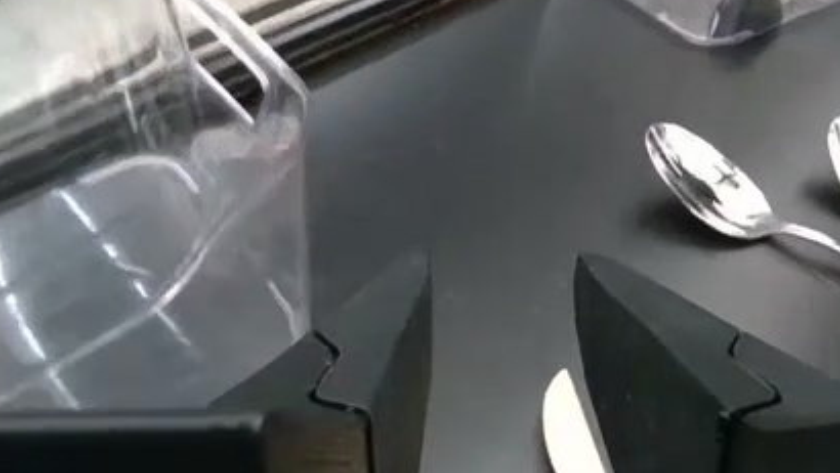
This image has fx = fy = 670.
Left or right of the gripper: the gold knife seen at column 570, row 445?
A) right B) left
A) right
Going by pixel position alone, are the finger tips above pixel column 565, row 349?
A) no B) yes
B) yes
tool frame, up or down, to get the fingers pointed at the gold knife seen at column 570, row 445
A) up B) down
B) down
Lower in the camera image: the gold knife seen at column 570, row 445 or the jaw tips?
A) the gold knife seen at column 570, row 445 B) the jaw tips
A) the gold knife seen at column 570, row 445
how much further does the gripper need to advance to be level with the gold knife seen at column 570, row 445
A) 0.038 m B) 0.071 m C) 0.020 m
B) 0.071 m
